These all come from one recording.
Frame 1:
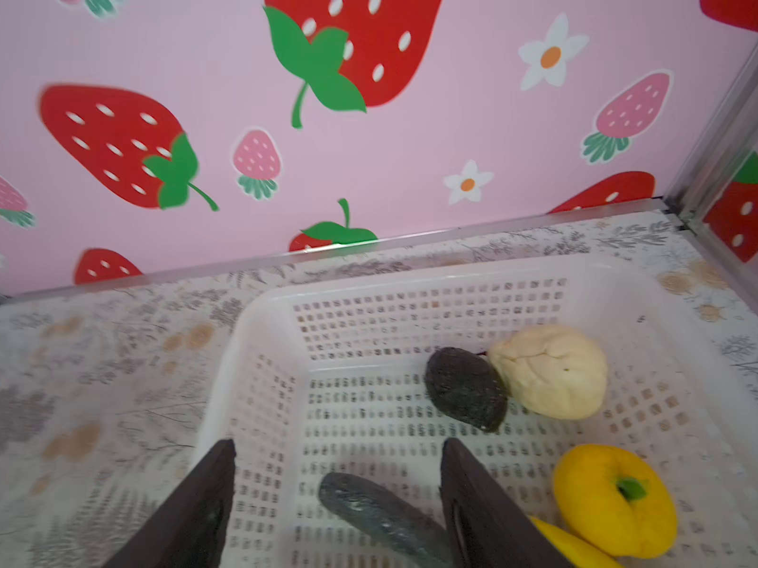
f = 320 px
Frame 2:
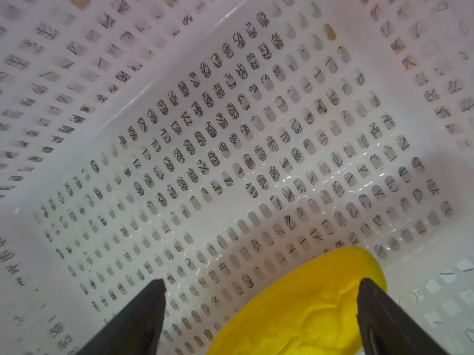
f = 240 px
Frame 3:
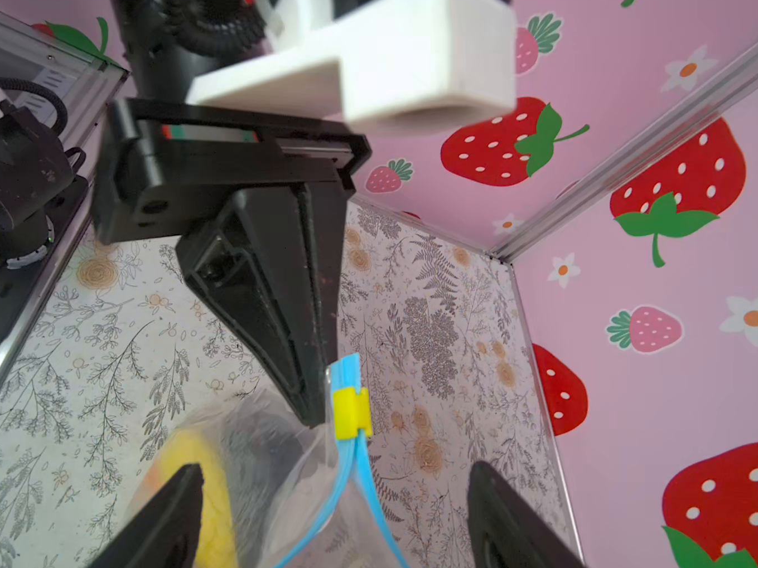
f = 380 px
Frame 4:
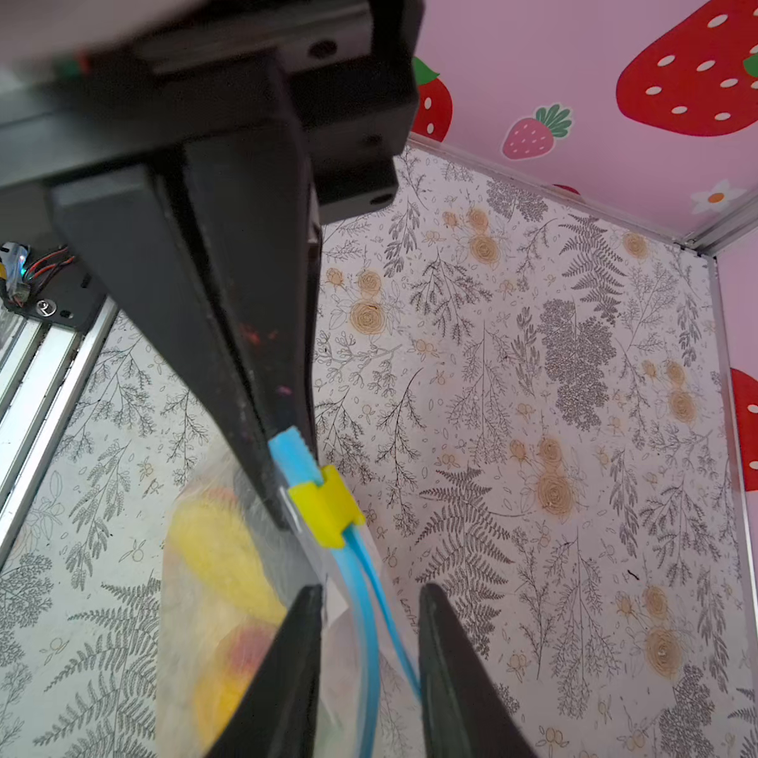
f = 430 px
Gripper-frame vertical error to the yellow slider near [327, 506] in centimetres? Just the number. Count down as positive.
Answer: -2.4
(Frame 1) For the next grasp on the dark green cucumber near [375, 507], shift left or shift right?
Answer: right
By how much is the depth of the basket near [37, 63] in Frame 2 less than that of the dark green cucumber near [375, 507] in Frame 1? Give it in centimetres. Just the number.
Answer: 13.3
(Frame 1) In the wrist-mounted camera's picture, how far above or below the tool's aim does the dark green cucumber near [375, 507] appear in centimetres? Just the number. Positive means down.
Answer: +17.6
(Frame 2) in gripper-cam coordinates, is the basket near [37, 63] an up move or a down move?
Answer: up
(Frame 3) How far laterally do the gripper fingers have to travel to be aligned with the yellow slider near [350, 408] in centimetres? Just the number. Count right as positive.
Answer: +0.6
